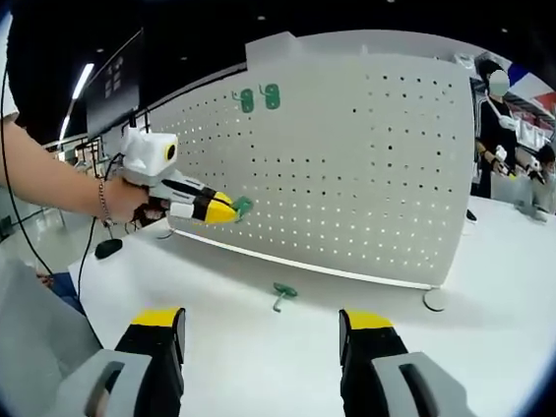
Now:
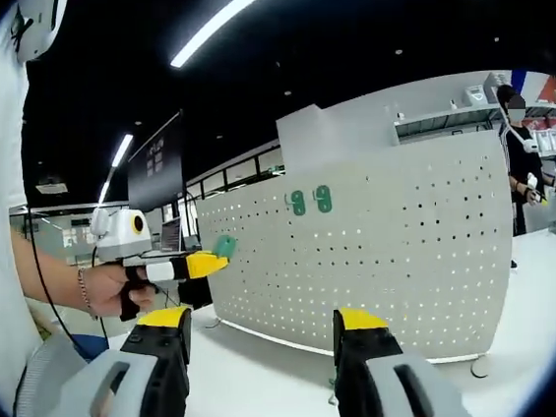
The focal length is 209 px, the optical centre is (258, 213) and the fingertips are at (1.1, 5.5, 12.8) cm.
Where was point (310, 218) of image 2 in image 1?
[258, 116]
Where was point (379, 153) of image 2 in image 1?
[335, 61]
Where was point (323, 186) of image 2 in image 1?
[272, 85]
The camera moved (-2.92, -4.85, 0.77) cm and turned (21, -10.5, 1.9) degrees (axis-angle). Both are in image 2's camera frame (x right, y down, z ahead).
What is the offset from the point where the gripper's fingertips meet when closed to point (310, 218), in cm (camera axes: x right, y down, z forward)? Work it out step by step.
In image 1: (258, 116)
Lens distortion: too large to triangulate
Depth by eye ≈ 35.7 cm
Right of the camera ≈ 9.1 cm
Down from the camera ≈ 0.9 cm
From the fingertips = (right, down, depth) − fingertips = (9.1, 0.9, 35.7) − (1.1, 5.5, 12.8) = (8.0, -4.6, 22.9) cm
Is that point where the fingertips would close? no
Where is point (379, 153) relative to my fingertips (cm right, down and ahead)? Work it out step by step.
In image 1: (335, 61)
Lens distortion: too large to triangulate
Depth by eye ≈ 26.6 cm
Right of the camera ≈ 18.1 cm
Down from the camera ≈ -8.9 cm
From the fingertips = (right, down, depth) − fingertips = (18.1, -8.9, 26.6) − (1.1, 5.5, 12.8) = (17.0, -14.4, 13.8) cm
Is that point where the fingertips would close? no
